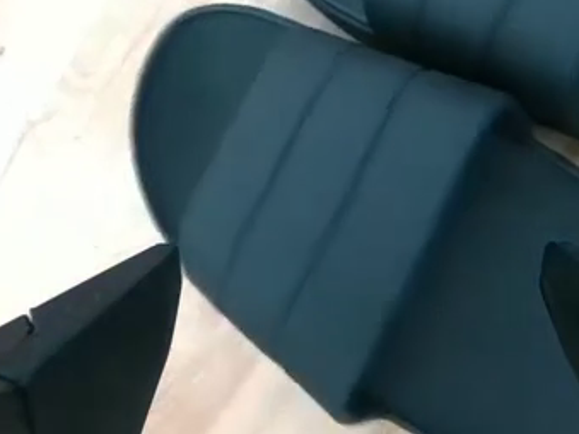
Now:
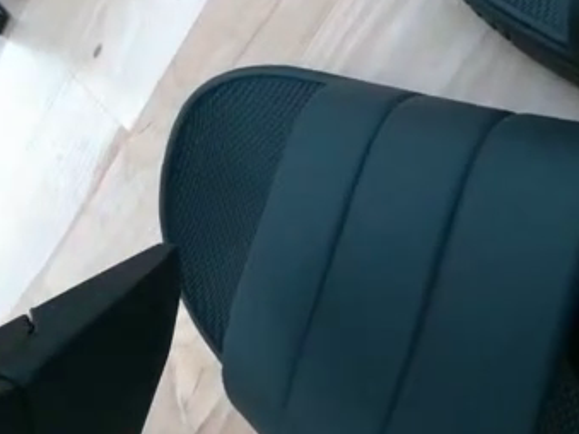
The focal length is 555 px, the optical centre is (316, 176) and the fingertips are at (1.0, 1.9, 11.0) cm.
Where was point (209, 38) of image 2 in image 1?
[105, 36]
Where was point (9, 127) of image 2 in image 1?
out of view
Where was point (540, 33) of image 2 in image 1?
[350, 16]
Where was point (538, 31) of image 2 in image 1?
[349, 15]
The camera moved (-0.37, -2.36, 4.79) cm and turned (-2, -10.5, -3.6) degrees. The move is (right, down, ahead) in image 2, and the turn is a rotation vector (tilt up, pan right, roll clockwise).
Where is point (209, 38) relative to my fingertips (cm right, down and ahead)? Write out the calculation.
Match in image 1: (105, 36)
Lens distortion: small
Without the rotation = (105, 36) rotated by (2, 10.5, 3.6) degrees = (223, 13)
Parallax in y = 13 − 38 = -25 px
Pixels from centre = 13 − 176 = -163 px
Depth = (focal length × move down − pixels from centre × move ahead) / parallax = (555 × (-2.36) − (-163) × 4.79) / (-25) = (-1309.8 − (-780.77)) / (-25) = -529.03 / (-25) = 21.2 cm
Right of the camera = (x − centre x) × depth / focal length = (209 − 316) × 21.2 / 555 = -4.1 cm
Down from the camera = (y − centre y) × depth / focal length = (38 − 176) × 21.2 / 555 = -5.3 cm
Offset = (right, down, depth) − fingertips = (-4.1, -5.3, 21.2) − (1.0, 1.9, 11.0) = (-5.1, -7.2, 10.2) cm
Between the fingers? no
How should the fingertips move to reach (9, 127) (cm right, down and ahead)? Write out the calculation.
Match in image 1: out of view, so can't triangulate
Depth by eye ≈ 25.5 cm
Right of the camera ≈ -14.3 cm
Down from the camera ≈ -2.3 cm
Offset = (right, down, depth) − fingertips = (-14.3, -2.3, 25.5) − (1.0, 1.9, 11.0) = (-15.3, -4.2, 14.5) cm
Between the fingers? no
